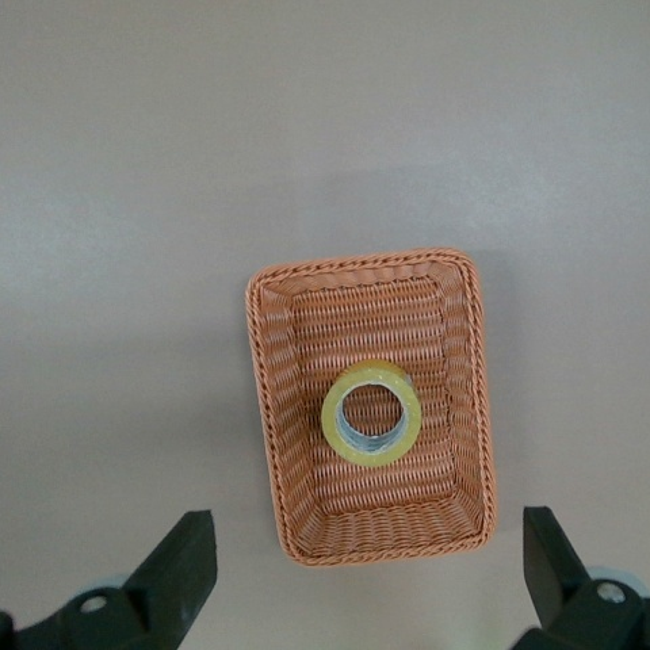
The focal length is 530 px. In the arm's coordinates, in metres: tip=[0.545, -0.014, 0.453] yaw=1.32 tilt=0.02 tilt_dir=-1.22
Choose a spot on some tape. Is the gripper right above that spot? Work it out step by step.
Tape: pixel (381, 450)
Spot straight below the gripper: (398, 328)
Error right in the picture ≈ -0.020 m
Error up in the picture ≈ -0.129 m
Picture right, in the arm's axes = (cos(yaw), sin(yaw)) = (cos(1.32), sin(1.32)) = (0.248, 0.969)
Picture up, in the arm's axes = (-sin(yaw), cos(yaw)) = (-0.969, 0.248)
Move = error right × picture right + error up × picture up = -0.020 × (0.248, 0.969) + (-0.129) × (-0.969, 0.248) = (0.120, -0.051) m
Target = tip + move = (0.545, -0.014) + (0.120, -0.051) = (0.665, -0.065) m
Distance to move = √(0.120² + (-0.051)²) = 0.130 m
Lined up (within 0.02 m)? 0.130 ≥ 0.02, so no
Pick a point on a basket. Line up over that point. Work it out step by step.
Basket: pixel (405, 308)
Spot straight below the gripper: (398, 328)
Error right in the picture ≈ 0.008 m
Error up in the picture ≈ 0.024 m
Picture right, in the arm's axes = (cos(yaw), sin(yaw)) = (cos(1.32), sin(1.32)) = (0.248, 0.969)
Picture up, in the arm's axes = (-sin(yaw), cos(yaw)) = (-0.969, 0.248)
Move = error right × picture right + error up × picture up = 0.008 × (0.248, 0.969) + 0.024 × (-0.969, 0.248) = (-0.021, 0.014) m
Target = tip + move = (0.545, -0.014) + (-0.021, 0.014) = (0.524, 0.000) m
Distance to move = √((-0.021)² + 0.014²) = 0.025 m
Already lined up (within 0.02 m)? 0.025 ≥ 0.02, so no
